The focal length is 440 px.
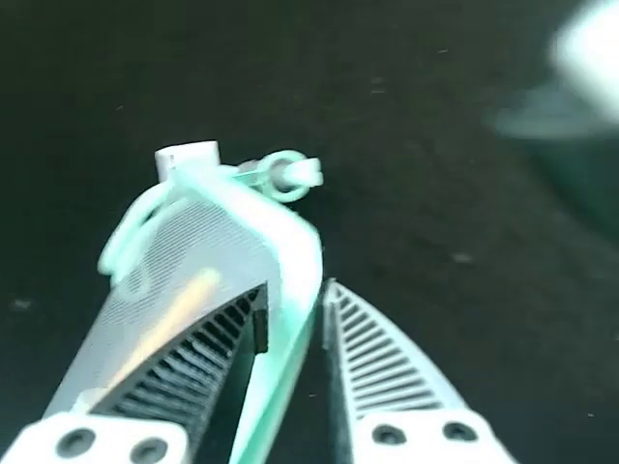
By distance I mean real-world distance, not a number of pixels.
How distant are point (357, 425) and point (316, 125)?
0.571 ft

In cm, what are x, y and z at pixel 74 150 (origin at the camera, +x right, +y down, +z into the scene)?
(-13.5, -4.5, 25.4)

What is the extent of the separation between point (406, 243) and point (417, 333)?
4.3cm

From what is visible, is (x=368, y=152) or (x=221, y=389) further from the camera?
(x=368, y=152)

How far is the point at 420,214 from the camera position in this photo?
0.211 m

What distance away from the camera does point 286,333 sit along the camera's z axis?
0.399 ft

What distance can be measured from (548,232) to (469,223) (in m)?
0.034

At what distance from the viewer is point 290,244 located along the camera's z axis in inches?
5.30

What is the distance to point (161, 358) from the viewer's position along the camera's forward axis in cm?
9.7

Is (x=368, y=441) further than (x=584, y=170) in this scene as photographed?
No

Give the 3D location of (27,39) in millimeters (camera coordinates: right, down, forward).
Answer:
(-176, -118, 272)

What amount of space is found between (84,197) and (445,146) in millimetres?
198

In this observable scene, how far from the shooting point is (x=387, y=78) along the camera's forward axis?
0.732ft

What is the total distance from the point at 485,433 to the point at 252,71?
0.696ft

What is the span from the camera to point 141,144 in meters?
0.246

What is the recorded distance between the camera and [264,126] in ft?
0.763

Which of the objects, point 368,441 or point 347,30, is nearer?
point 368,441

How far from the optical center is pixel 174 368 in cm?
9.6

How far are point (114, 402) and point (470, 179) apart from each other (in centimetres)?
17.8

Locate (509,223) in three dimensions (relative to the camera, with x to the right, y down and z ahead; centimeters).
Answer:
(9.3, -0.2, 20.3)

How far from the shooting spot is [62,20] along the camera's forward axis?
0.269 meters
